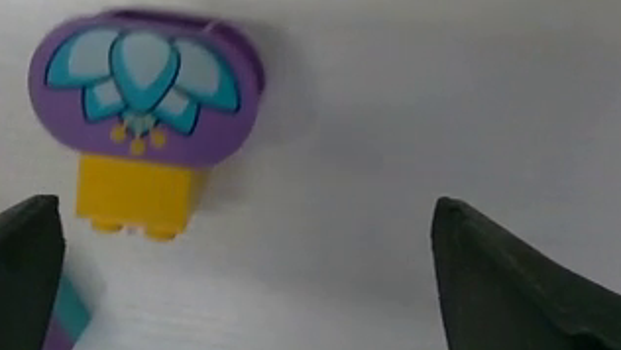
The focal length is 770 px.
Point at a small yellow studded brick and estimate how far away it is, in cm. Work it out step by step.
Location: (136, 193)
Edges: (78, 190), (193, 207)
Size in pixels = √((193 - 78)² + (207 - 190)²) = 116 px
True size ≈ 3.2 cm
Depth = focal length · true size / size in pixels = 770 · 3.2 / 116 = 21.2 cm
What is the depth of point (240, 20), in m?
0.233
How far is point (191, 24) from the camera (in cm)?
23.4
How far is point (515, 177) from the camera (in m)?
0.239
